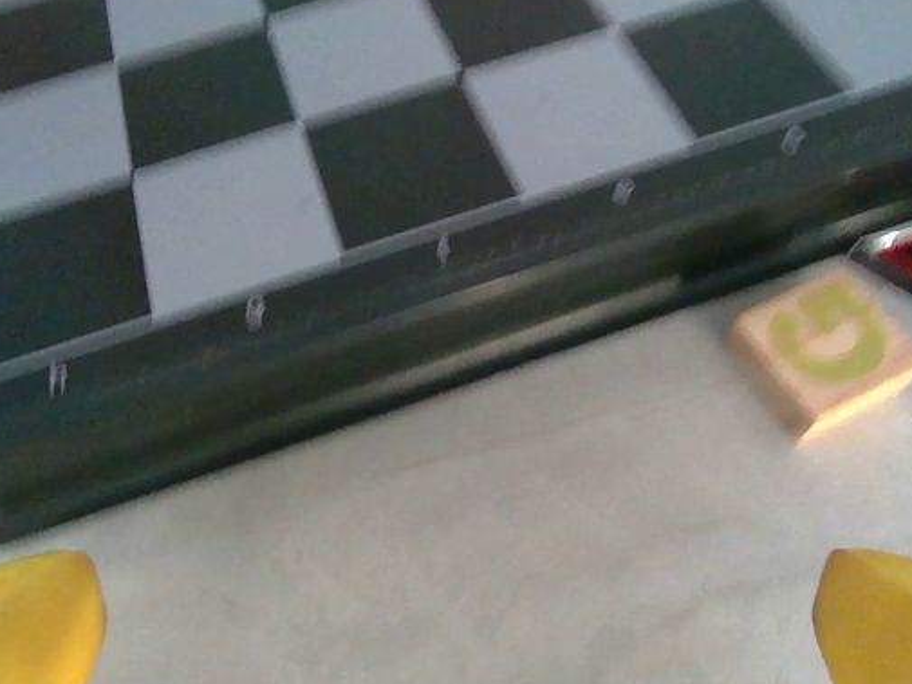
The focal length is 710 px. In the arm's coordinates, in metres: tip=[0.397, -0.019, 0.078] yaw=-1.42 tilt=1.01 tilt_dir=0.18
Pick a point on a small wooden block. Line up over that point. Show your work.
Small wooden block: at (826, 354)
Spot straight below the gripper: (471, 653)
Error right in the picture ~ 0.079 m
Error up in the picture ~ 0.057 m
Picture right, in the arm's axes = (cos(yaw), sin(yaw)) = (cos(-1.42), sin(-1.42)) = (0.150, -0.989)
Picture up, in the arm's axes = (-sin(yaw), cos(yaw)) = (0.989, 0.150)
Move = error right * picture right + error up * picture up = 0.079 * (0.150, -0.989) + 0.057 * (0.989, 0.150) = (0.068, -0.070) m
Target = tip + move = (0.397, -0.019) + (0.068, -0.070) = (0.465, -0.089) m
Length of the move = sqrt(0.068**2 + (-0.070)**2) = 0.098 m
Lined up before moving (within 0.02 m)? 0.098 >= 0.02, so no
